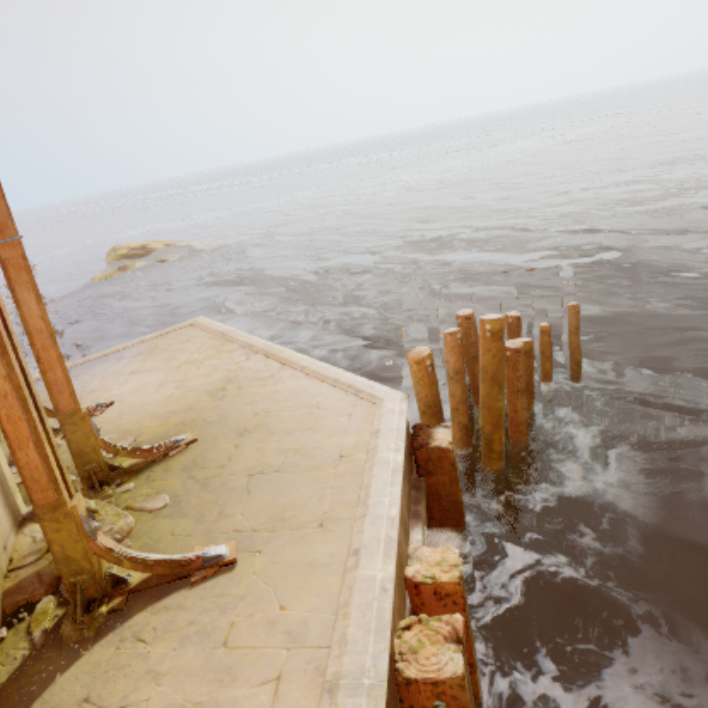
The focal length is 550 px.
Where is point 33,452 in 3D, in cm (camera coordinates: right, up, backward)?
(-206, -62, -352)

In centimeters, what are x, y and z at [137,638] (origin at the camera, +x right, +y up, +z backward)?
(-140, -180, -368)

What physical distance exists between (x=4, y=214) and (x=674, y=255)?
17.6 meters

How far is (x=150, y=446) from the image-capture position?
5755 millimetres

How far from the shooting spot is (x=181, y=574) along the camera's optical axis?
13.4ft

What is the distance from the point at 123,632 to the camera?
3.75 meters

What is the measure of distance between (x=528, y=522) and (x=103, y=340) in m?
16.9

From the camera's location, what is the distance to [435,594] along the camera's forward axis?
13.6 ft

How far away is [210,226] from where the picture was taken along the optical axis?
49864 millimetres

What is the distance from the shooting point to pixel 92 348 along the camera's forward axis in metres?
18.9

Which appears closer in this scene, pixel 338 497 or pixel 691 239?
pixel 338 497

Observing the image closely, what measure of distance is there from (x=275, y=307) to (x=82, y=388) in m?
11.5

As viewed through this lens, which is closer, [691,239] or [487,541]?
[487,541]

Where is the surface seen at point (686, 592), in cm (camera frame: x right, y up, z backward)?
(348, -246, -618)

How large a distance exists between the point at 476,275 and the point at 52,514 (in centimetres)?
1639

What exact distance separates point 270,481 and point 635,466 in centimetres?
570

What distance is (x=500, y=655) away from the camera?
5904mm

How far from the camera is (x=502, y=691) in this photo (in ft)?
18.3

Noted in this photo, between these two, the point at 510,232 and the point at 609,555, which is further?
the point at 510,232

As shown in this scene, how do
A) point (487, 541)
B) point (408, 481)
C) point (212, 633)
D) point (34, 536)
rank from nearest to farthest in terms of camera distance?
point (212, 633) → point (34, 536) → point (408, 481) → point (487, 541)

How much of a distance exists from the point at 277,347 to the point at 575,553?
15.4ft

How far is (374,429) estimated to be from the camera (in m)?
5.49

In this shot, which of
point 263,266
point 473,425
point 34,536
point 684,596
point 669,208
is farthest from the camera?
point 263,266
